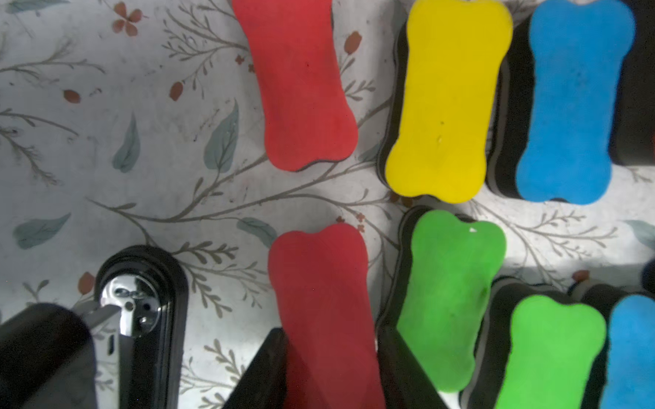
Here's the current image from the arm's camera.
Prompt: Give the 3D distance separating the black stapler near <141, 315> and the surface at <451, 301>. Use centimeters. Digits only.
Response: 13.8

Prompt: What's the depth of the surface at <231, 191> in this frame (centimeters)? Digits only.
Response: 11.8

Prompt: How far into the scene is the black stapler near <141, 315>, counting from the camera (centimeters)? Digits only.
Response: 11.5

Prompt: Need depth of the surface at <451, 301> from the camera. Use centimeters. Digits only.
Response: 10.3

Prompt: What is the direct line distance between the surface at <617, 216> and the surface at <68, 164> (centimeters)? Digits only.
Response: 25.9

